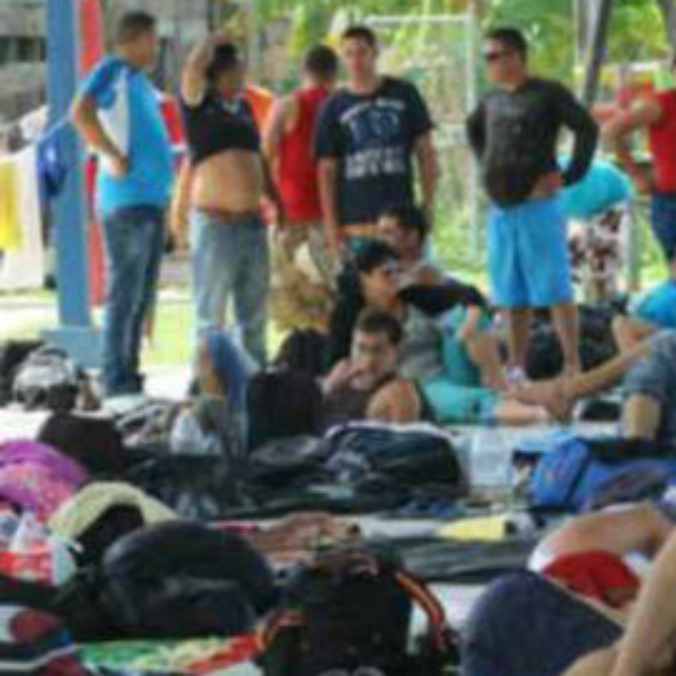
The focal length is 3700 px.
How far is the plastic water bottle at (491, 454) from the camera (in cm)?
1470.3
